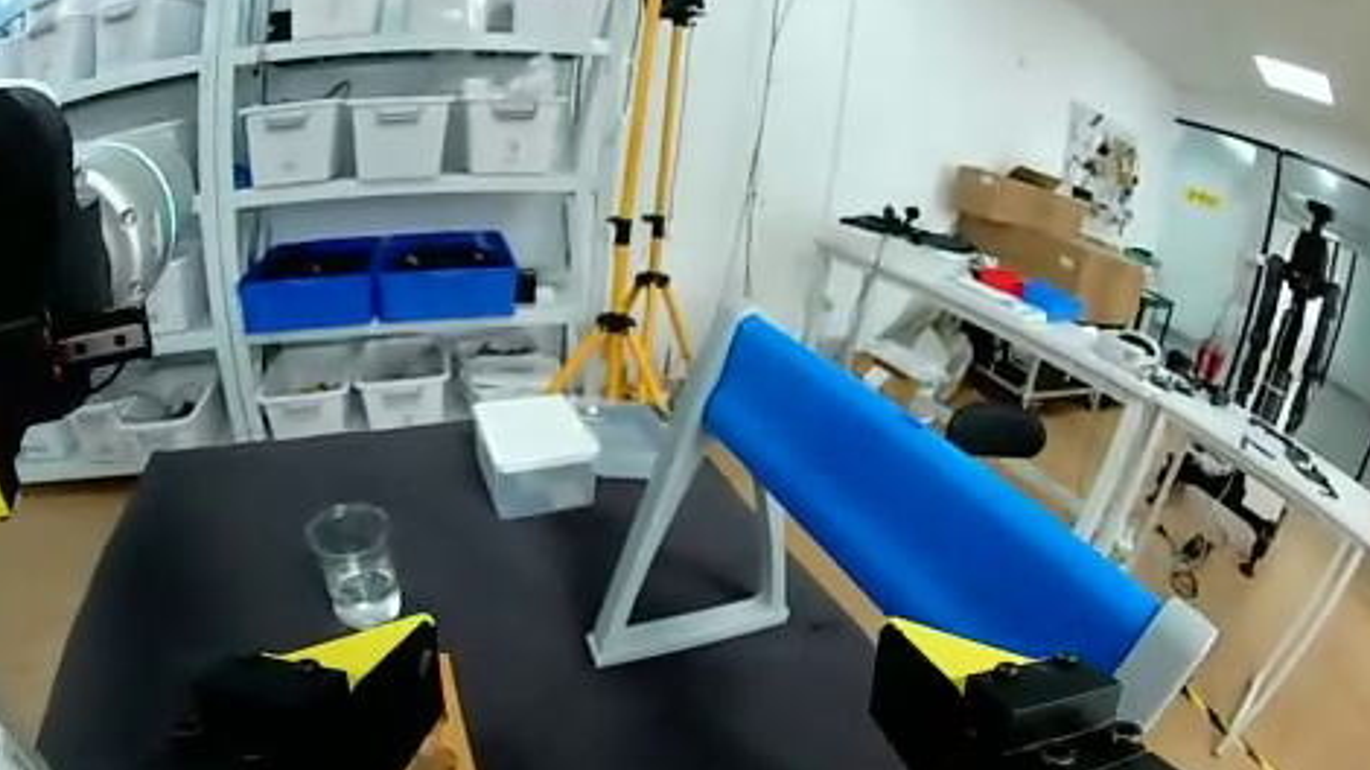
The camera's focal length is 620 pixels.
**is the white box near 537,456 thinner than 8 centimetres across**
Nope

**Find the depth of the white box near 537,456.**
The camera is 57.6 centimetres from the white box near 537,456.

